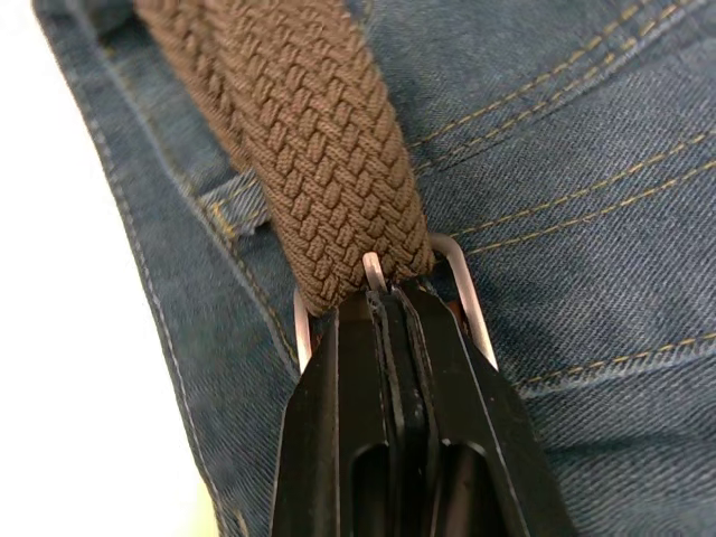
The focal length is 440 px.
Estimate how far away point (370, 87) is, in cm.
8.7
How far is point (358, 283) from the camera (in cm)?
8.8
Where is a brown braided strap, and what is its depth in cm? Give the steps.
Pixel: (314, 114)
Edges: (252, 164), (393, 110)
Apparent span = sqrt((393 - 252)**2 + (164 - 110)**2) = 151 px
Real span ~ 3.1 cm
Distance = focal length * real span / apparent span = 440 * 3.1 / 151 = 9.0 cm
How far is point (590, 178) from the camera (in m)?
0.096
